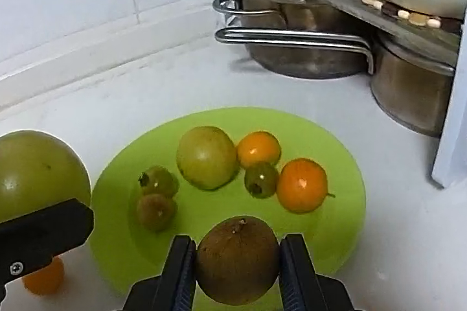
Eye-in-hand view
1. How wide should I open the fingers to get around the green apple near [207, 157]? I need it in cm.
About 4.8 cm.
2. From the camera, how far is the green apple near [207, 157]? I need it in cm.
About 30.8 cm.
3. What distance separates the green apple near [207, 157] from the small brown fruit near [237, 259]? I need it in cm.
About 20.4 cm.
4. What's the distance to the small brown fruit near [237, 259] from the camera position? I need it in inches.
About 4.2 in.
